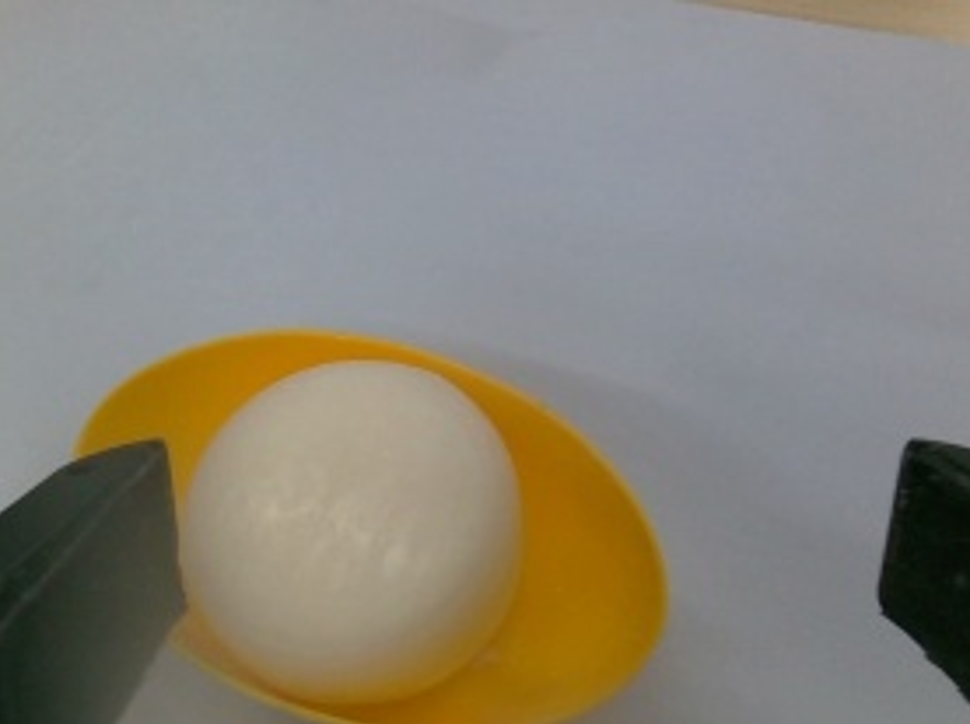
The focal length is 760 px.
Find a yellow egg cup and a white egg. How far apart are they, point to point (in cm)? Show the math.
Yellow egg cup: pixel (569, 648), depth ≈ 15.5 cm
White egg: pixel (351, 505), depth ≈ 14.1 cm
Gap in the image plane ≈ 5.2 cm
Depth gap = 15.5 − 14.1 = 1.4 cm
Straight-line distance = √(gap in the image plane² + depth gap²) = √(5.2² + 1.4²) = 5.4 cm
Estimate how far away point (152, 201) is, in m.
0.29
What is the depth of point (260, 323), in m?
0.25
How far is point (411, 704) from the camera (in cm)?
15.1
